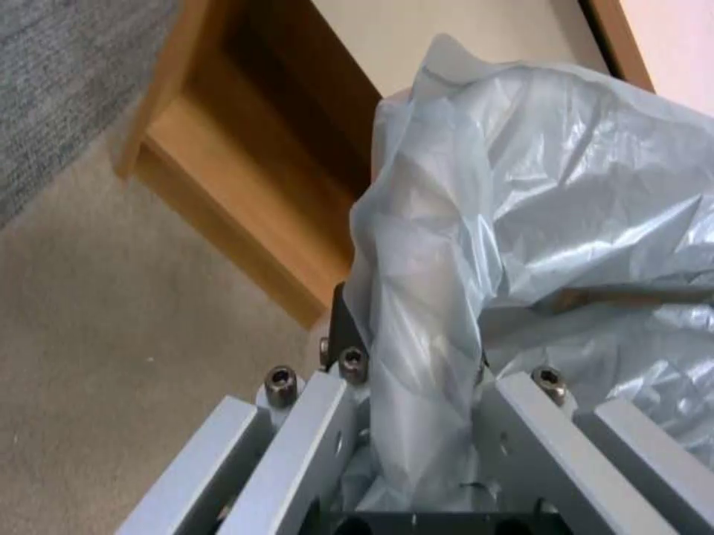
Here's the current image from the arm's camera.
### Between the surface at 519,478 and the surface at 300,478, how far is it? Round it. Reply in plain English.
Between the surface at 300,478 and the surface at 519,478, the distance is 2 in.

### Report the depth value at the surface at 275,218. Round it. Reply in plain English.
The surface at 275,218 has a depth from the camera of 18 in.

### Could you estimate how far the surface at 519,478 is from the camera? Round it. Reply in plain English.
Seen from the camera, the surface at 519,478 lies at a depth of 3 in.

### Figure out the depth difference between the surface at 262,202 and the closer surface at 7,200
Round it. Reply in plain English.
How much farther the surface at 262,202 is than the surface at 7,200 from the camera: 5 in.

### distance from camera to the surface at 185,286? Round it. Reply in plain English.
The camera's distance to the surface at 185,286 comes out to 16 in.

### the depth at the surface at 300,478? Round it. Reply in plain English.
The distance between the lens and the surface at 300,478 is 3 in.

### Find the depth of the surface at 78,199. Round it. Reply in plain English.
From where the picture was taken, the surface at 78,199 is about 15 in away.

